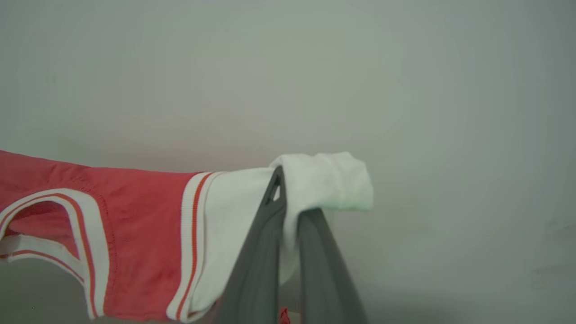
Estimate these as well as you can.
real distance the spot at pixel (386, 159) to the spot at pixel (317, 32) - 17.1 cm
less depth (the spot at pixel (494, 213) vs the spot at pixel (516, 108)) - the spot at pixel (516, 108)
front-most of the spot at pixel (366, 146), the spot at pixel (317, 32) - the spot at pixel (317, 32)
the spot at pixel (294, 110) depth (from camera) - 26.5 cm
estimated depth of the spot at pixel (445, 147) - 26.1 cm
